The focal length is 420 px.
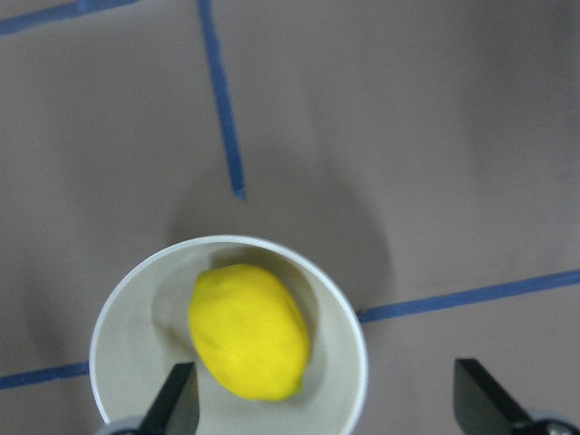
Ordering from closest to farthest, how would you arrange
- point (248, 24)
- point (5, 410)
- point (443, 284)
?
point (248, 24) → point (443, 284) → point (5, 410)

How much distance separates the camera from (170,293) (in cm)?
31.9

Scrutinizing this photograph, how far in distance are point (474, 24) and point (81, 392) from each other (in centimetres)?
40.3

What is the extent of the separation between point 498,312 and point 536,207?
0.268ft

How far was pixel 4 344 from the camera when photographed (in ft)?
1.09

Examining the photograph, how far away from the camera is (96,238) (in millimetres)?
317

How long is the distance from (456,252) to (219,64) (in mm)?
217

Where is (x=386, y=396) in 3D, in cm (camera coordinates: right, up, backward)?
(7.3, -13.9, -32.7)

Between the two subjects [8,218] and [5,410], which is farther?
[5,410]

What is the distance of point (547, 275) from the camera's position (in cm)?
30.9

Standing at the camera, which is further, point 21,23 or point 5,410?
point 5,410

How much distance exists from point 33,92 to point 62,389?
0.23 meters

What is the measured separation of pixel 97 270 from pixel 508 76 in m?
0.33

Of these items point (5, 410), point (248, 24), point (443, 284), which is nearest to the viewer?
point (248, 24)

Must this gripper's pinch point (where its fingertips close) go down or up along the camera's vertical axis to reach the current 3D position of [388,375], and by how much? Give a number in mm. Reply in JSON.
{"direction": "down", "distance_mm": 64}

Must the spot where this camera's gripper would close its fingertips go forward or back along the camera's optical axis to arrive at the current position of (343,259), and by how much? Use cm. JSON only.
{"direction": "forward", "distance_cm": 15.2}

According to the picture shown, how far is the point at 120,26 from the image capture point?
29.4 cm

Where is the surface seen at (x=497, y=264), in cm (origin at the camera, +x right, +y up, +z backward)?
(15.1, -3.4, -30.9)

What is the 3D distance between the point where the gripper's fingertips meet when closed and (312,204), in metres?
0.16

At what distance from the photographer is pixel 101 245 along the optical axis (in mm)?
318

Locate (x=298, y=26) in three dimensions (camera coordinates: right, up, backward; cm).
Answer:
(0.5, 13.1, -29.0)

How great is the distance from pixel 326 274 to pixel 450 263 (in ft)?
0.30

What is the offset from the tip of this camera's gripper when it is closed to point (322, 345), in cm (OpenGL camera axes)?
(1.0, -3.7, -14.9)

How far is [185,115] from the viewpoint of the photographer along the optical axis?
0.30 m

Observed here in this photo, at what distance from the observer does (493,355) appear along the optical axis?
1.048ft

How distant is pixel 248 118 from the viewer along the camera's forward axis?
0.984 ft
